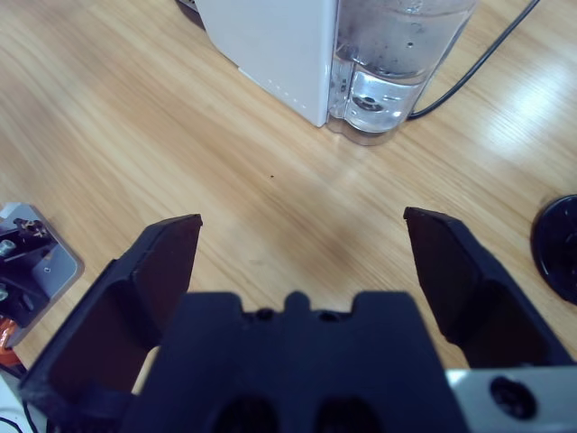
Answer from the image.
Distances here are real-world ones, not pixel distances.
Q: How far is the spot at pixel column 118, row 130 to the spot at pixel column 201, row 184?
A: Around 123mm.
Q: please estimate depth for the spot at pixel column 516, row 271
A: Around 250mm.
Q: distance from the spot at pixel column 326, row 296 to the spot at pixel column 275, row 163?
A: Around 147mm.
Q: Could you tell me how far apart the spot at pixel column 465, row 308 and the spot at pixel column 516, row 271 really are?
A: Around 234mm.
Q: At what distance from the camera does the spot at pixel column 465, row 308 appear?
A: Around 78mm.
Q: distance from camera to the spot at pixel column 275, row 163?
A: Around 286mm.
